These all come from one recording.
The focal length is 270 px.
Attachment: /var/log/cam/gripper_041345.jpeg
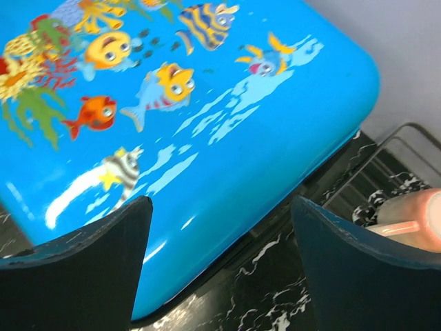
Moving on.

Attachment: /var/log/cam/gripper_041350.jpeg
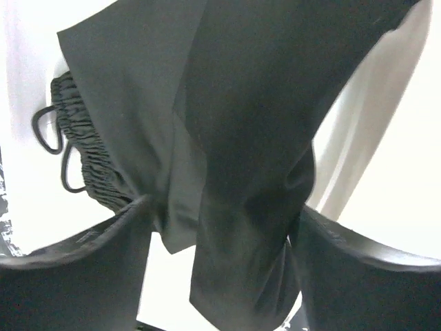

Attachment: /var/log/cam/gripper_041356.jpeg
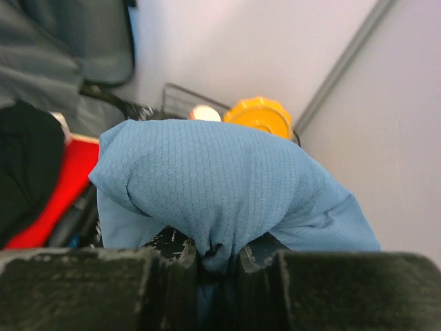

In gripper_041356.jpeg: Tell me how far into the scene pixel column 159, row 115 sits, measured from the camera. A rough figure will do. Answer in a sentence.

Pixel column 159, row 115 has a depth from the camera of 30 inches.

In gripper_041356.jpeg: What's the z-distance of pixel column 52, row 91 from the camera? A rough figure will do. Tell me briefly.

The depth at pixel column 52, row 91 is 23 inches.

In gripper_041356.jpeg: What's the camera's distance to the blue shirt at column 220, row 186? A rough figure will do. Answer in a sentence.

Measured from the camera, the blue shirt at column 220, row 186 is 3 inches away.

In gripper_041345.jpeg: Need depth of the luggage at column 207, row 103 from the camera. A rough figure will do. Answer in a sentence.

The range from the camera to the luggage at column 207, row 103 is 10 inches.

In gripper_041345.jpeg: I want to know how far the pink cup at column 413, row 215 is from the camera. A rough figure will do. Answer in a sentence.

The range from the camera to the pink cup at column 413, row 215 is 14 inches.

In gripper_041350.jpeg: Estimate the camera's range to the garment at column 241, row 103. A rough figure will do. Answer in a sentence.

The camera's distance to the garment at column 241, row 103 comes out to 6 inches.

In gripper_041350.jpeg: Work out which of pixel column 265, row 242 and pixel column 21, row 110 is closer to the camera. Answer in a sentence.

The nearer to the camera, of pixel column 265, row 242 and pixel column 21, row 110, is pixel column 265, row 242.

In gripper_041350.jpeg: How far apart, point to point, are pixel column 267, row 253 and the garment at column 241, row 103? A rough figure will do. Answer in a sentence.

From pixel column 267, row 253 to the garment at column 241, row 103 it is 3 inches.

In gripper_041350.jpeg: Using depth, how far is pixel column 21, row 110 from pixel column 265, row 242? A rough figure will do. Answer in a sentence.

Between pixel column 21, row 110 and pixel column 265, row 242, the distance is 9 inches.

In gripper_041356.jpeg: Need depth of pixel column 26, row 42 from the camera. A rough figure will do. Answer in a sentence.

In camera coordinates, pixel column 26, row 42 has a depth of 24 inches.

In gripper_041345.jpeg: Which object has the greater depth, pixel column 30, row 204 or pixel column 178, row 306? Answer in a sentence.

Of pixel column 30, row 204 and pixel column 178, row 306, the one sitting further away is pixel column 178, row 306.

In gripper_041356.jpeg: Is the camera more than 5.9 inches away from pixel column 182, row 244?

no

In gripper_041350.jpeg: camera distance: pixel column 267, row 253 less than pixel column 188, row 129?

yes

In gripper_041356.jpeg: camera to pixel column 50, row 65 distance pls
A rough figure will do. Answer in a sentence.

Pixel column 50, row 65 lies at roughly 24 inches from the camera.

